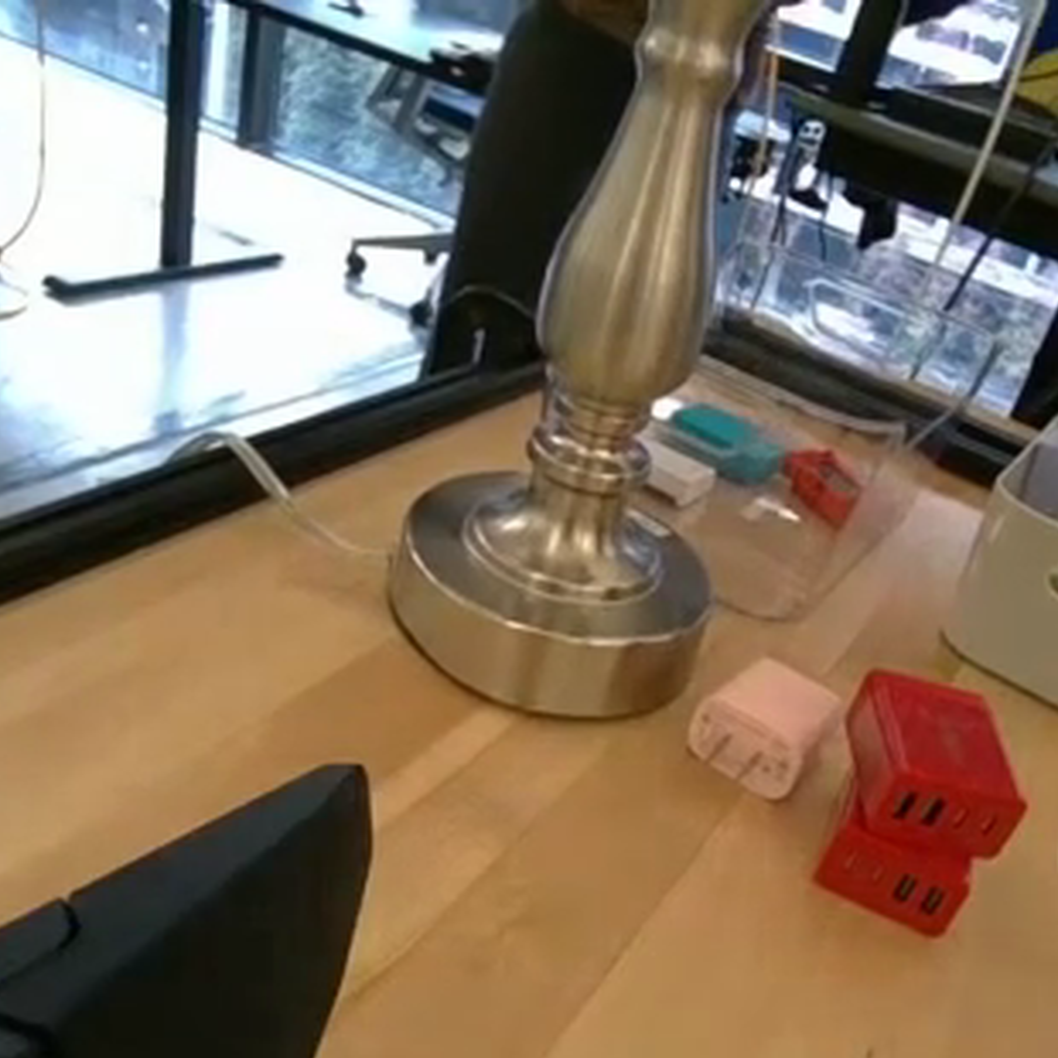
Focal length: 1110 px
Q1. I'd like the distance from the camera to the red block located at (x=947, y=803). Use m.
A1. 0.343 m, roughly.

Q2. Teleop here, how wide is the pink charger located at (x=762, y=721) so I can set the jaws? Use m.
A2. 0.041 m wide.

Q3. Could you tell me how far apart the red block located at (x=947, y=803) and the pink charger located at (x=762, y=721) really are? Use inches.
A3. About 3.0 in, straight-line.

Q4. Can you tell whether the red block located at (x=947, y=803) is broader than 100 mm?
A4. No.

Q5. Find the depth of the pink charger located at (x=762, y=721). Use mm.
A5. The depth is 394 mm.

